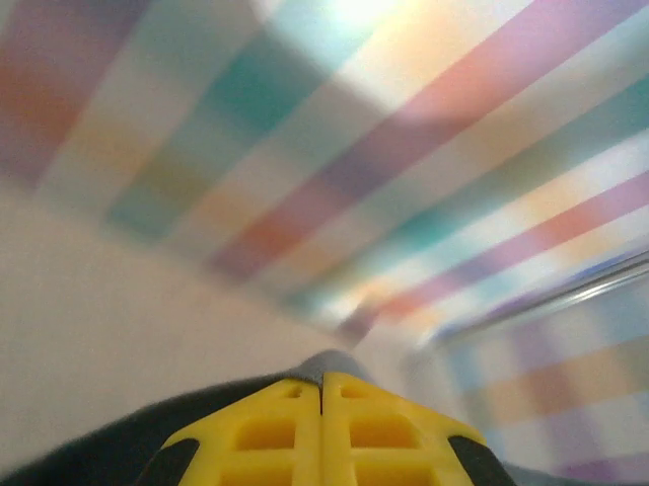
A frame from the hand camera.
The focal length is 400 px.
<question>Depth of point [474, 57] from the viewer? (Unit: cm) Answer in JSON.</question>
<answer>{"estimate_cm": 43.2}</answer>
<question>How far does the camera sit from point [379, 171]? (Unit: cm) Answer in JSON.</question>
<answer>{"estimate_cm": 55.2}</answer>
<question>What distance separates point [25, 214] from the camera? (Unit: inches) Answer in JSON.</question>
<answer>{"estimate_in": 19.5}</answer>
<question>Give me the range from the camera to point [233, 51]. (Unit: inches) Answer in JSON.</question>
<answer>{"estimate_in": 16.2}</answer>
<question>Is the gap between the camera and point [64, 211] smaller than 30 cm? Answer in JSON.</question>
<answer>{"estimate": false}</answer>
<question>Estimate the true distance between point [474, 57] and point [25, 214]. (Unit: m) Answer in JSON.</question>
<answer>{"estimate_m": 0.567}</answer>
